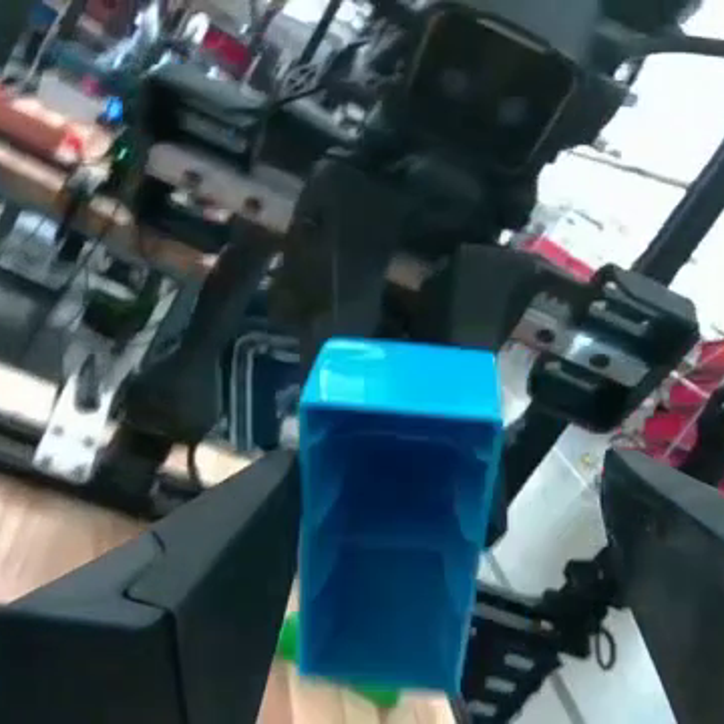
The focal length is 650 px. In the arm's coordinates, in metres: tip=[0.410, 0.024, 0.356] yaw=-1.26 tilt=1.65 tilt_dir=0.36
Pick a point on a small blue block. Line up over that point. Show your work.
Small blue block: at (403, 405)
Going straight down, the gripper lands at: (461, 481)
Offset right in the picture: about -0.016 m
Offset up in the picture: about -0.006 m (as if seen from straight overhead; perspective puts the point's pixel above the landing spot)
Picture right, in the arm's axes = (cos(yaw), sin(yaw)) = (cos(-1.26), sin(-1.26)) = (0.306, -0.952)
Picture up, in the arm's axes = (-sin(yaw), cos(yaw)) = (0.952, 0.306)
Move = offset right * picture right + offset up * picture up = -0.016 * (0.306, -0.952) + (-0.006) * (0.952, 0.306) = (-0.011, 0.013) m
Goal = tip + move = (0.410, 0.024) + (-0.011, 0.013) = (0.399, 0.037) m
Distance to move = sqrt((-0.011)^2 + 0.013^2) = 0.017 m
Lined up to begin with (within 0.02 m)? 0.017 < 0.02, so yes
